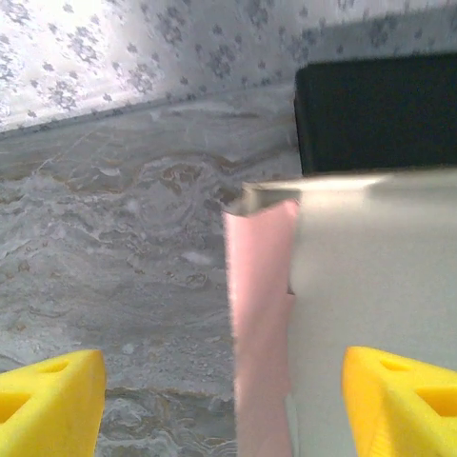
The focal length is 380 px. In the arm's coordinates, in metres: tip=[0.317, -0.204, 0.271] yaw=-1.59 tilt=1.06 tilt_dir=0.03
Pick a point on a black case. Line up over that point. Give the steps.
Black case: at (402, 109)
Going straight down, the gripper lands at: (251, 452)
Error right in the picture ≈ 0.176 m
Error up in the picture ≈ 0.305 m
Picture right, in the arm's axes = (cos(yaw), sin(yaw)) = (cos(-1.59), sin(-1.59)) = (-0.019, -1.000)
Picture up, in the arm's axes = (-sin(yaw), cos(yaw)) = (1.000, -0.019)
Move = error right × picture right + error up × picture up = 0.176 × (-0.019, -1.000) + 0.305 × (1.000, -0.019) = (0.302, -0.182) m
New position = tip + move = (0.317, -0.204) + (0.302, -0.182) = (0.619, -0.386) m
Distance to move = √(0.302² + (-0.182)²) = 0.353 m
Already lined up (within 0.02 m)? 0.353 ≥ 0.02, so no
